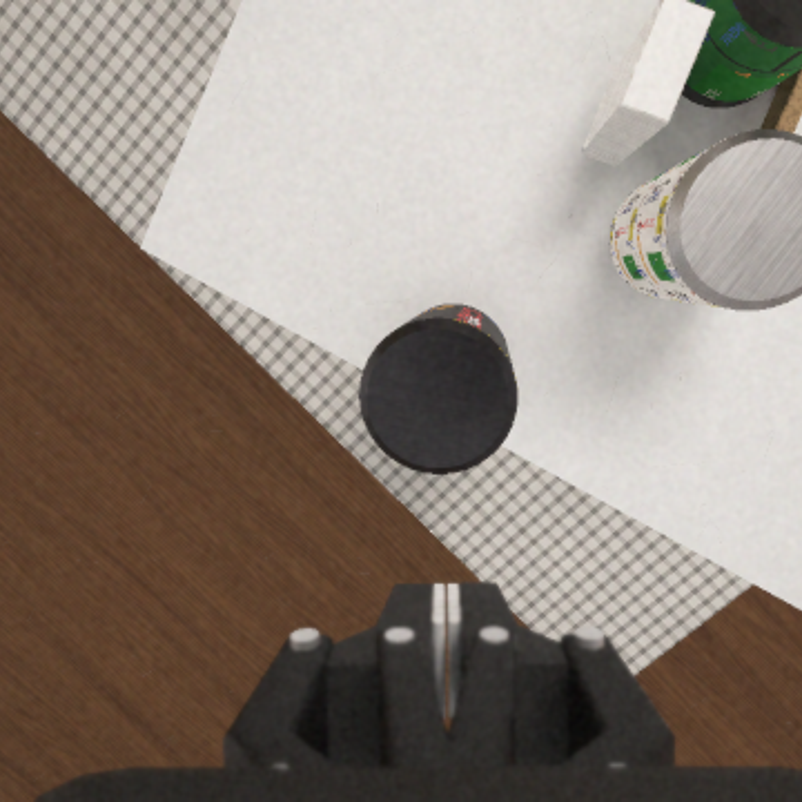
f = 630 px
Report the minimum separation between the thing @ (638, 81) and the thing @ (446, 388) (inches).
4.0
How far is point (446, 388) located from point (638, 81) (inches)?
5.5
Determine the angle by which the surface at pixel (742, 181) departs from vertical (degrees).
90
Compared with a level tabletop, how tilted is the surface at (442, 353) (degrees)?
0
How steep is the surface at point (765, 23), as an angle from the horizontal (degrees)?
89
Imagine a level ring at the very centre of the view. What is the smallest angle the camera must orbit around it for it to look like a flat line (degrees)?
76
